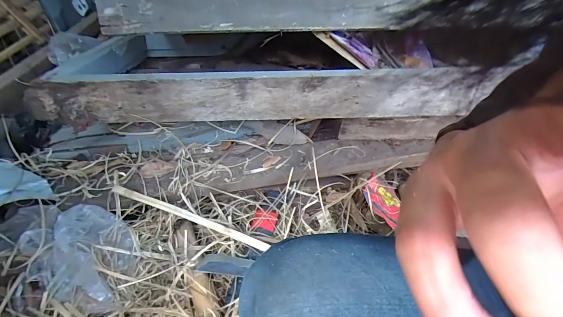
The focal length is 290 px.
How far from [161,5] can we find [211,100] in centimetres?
23.3

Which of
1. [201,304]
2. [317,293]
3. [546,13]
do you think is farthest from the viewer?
[546,13]

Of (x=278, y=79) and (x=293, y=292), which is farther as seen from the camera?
(x=278, y=79)

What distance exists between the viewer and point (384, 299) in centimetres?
22.2

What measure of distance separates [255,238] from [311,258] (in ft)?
1.61

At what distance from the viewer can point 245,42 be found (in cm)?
112.7

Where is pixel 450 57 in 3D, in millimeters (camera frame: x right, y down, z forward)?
(586, -349, 995)

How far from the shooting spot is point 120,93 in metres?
0.66

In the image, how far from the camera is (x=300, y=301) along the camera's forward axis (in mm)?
208

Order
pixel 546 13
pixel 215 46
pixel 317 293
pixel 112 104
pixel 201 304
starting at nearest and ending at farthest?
pixel 317 293, pixel 201 304, pixel 112 104, pixel 546 13, pixel 215 46

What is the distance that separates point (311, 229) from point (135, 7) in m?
0.69

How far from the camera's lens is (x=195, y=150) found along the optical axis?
0.84 metres

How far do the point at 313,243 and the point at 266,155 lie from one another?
574 mm

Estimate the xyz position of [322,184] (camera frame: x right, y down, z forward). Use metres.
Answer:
(0.121, 0.078, 0.846)

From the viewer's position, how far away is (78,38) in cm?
99.3

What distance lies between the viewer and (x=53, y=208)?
2.085 ft

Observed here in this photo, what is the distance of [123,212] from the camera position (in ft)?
2.37

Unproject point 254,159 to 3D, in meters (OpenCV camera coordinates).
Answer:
(-0.077, 0.002, 0.806)

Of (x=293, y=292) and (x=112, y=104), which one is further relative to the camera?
(x=112, y=104)

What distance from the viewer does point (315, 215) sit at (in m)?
0.81

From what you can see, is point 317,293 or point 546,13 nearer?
point 317,293

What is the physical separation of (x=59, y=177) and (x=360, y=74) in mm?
820
